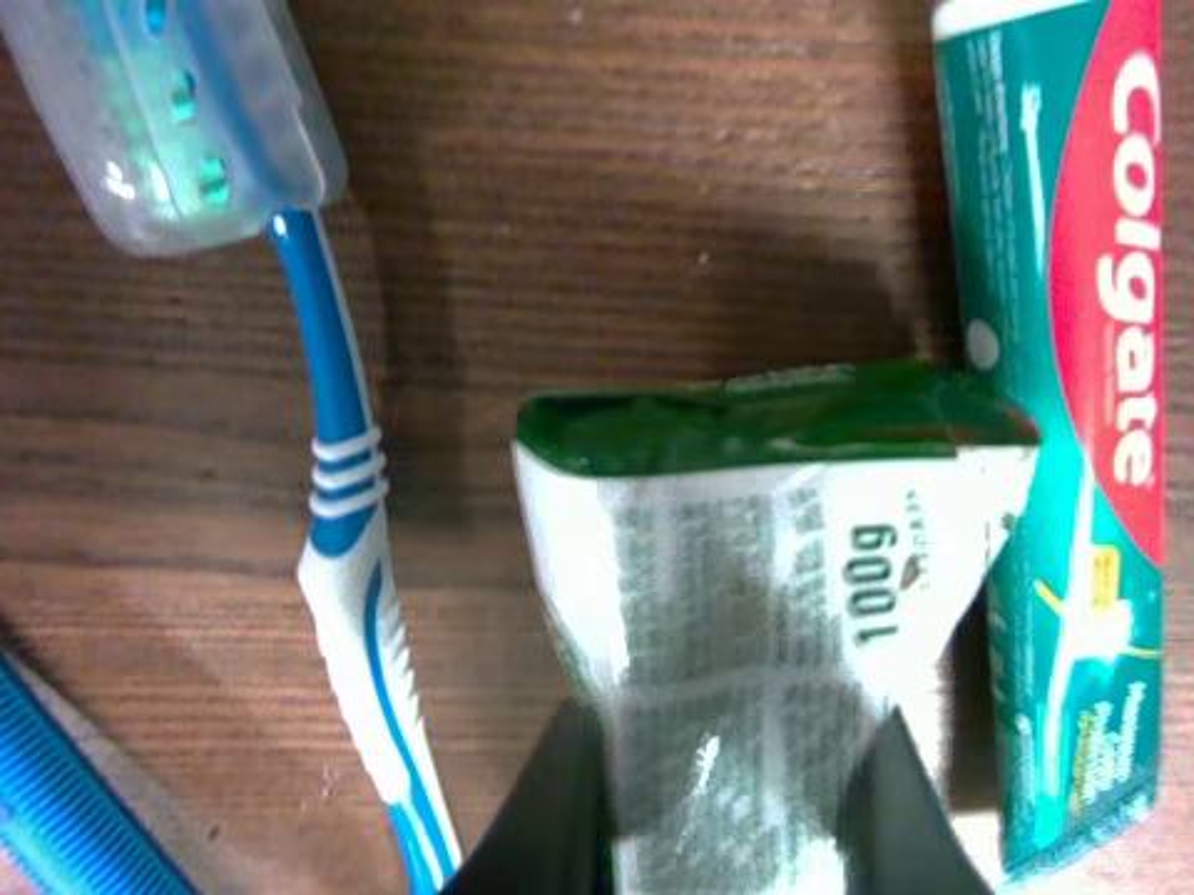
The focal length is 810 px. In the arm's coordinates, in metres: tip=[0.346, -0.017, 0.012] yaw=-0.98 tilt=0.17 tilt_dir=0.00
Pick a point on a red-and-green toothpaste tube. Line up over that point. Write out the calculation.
Red-and-green toothpaste tube: pixel (1050, 65)
Where the gripper would land: (667, 740)
Gap right in the image ≈ 0.039 m
Gap up in the image ≈ 0.074 m
Image right, in the arm's axes = (cos(yaw), sin(yaw)) = (cos(-0.98), sin(-0.98)) = (0.557, -0.830)
Image up, in the arm's axes = (-sin(yaw), cos(yaw)) = (0.830, 0.557)
Move = gap right × image right + gap up × image up = 0.039 × (0.557, -0.830) + 0.074 × (0.830, 0.557) = (0.083, 0.009) m
Target = tip + move = (0.346, -0.017) + (0.083, 0.009) = (0.429, -0.008) m
Distance to move = √(0.083² + 0.009²) = 0.083 m
Lined up before the move (within 0.02 m)? 0.083 ≥ 0.02, so no
